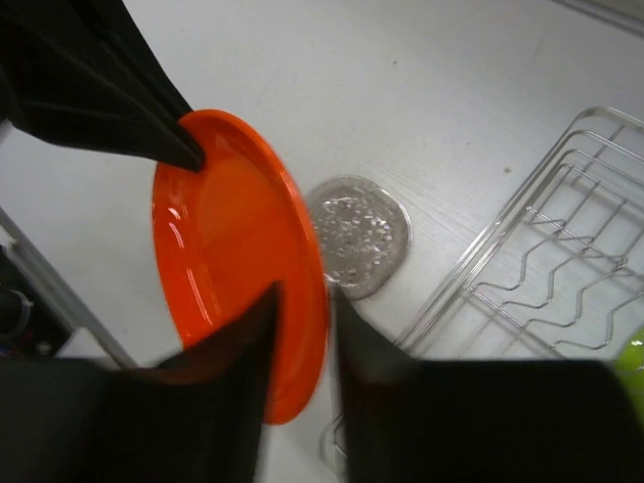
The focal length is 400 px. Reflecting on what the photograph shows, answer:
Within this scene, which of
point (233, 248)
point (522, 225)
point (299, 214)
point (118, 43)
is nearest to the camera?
point (299, 214)

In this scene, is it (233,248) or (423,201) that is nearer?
(233,248)

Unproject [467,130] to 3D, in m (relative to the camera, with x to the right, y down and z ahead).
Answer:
(0.178, -0.136, 0.489)

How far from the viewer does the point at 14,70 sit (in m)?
0.166

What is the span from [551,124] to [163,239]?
44.8 cm

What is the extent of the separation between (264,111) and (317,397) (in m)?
0.388

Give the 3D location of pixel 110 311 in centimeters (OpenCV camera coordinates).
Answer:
(-29.8, 9.8, 55.9)

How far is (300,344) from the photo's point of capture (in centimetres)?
18.1

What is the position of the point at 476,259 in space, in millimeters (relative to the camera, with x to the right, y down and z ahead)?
(175, 20, 452)

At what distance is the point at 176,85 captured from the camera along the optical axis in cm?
62.2

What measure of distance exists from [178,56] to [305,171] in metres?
0.304

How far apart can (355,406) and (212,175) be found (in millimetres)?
162

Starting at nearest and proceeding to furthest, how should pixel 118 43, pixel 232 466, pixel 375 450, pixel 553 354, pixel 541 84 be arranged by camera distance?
pixel 375 450, pixel 232 466, pixel 118 43, pixel 553 354, pixel 541 84

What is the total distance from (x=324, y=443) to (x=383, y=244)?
237 mm

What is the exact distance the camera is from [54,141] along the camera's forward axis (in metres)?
0.194

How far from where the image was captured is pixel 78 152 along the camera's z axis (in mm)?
643

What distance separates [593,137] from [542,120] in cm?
5.8

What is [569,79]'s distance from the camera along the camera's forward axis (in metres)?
0.471

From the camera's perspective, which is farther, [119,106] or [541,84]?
[541,84]

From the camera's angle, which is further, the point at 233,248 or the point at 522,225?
the point at 522,225

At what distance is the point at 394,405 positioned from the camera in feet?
0.149

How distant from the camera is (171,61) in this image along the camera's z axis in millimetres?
635

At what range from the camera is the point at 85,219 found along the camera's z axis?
0.608 m
